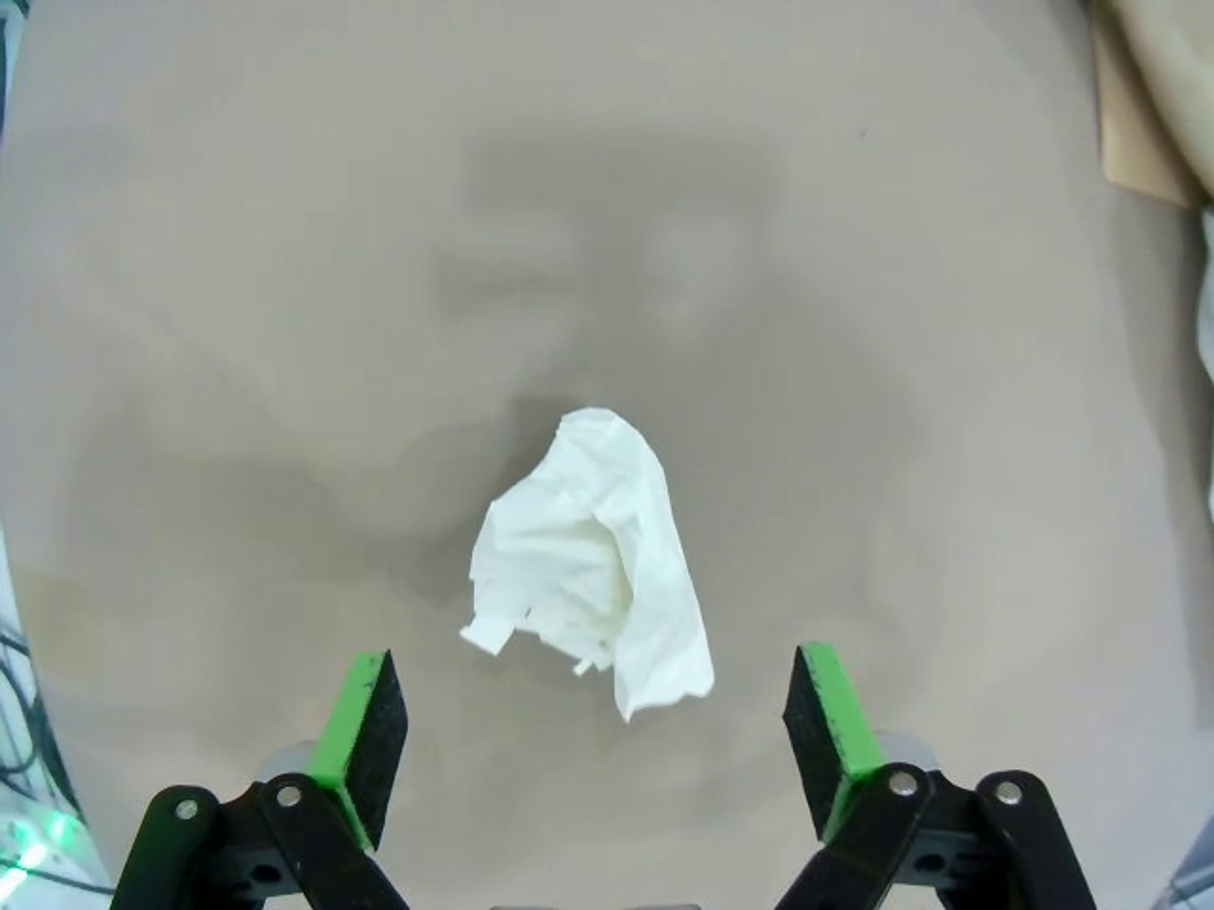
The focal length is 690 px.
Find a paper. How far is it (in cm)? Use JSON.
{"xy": [579, 567], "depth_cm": 16.1}
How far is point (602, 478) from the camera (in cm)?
16.0
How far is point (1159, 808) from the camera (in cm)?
24.1
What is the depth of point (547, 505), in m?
0.158
